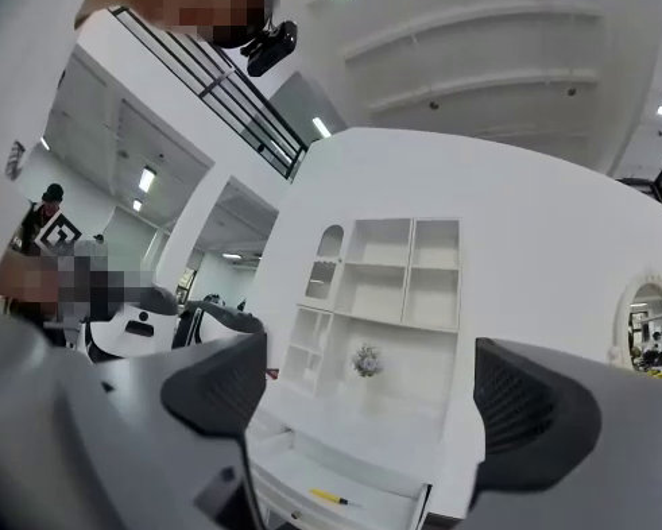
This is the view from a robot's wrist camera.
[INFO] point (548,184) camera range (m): 0.86
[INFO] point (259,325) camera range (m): 1.66
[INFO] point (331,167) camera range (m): 2.26
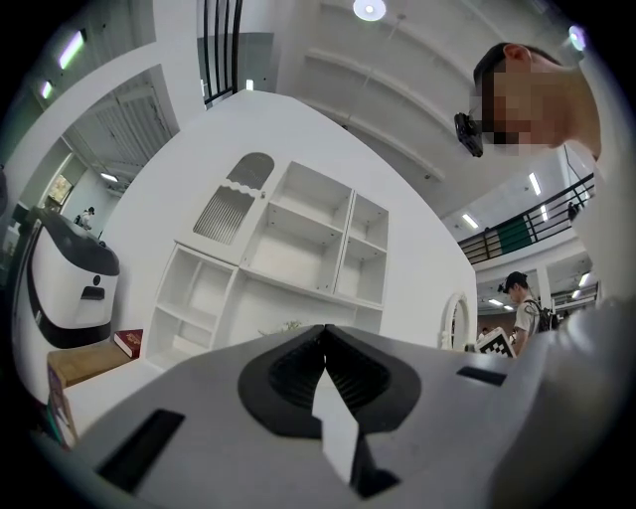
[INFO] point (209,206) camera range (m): 0.53
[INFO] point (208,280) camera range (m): 0.70
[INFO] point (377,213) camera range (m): 0.96
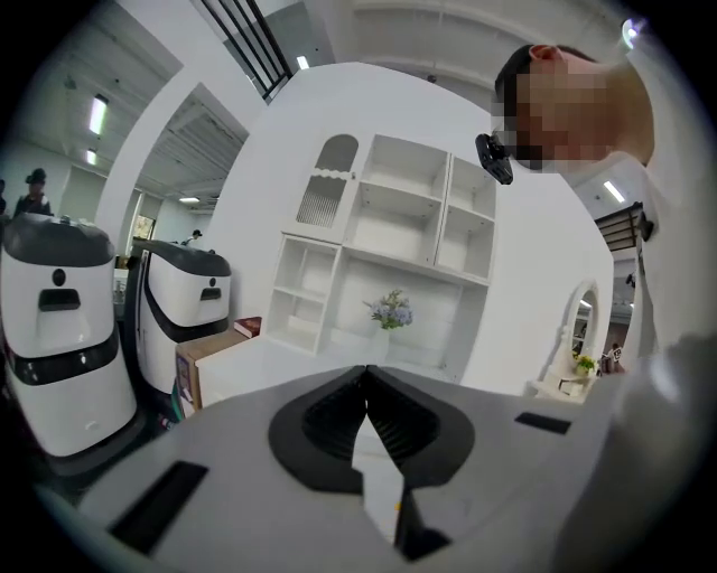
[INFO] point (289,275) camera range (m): 0.83
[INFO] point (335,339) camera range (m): 0.91
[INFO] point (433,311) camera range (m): 0.92
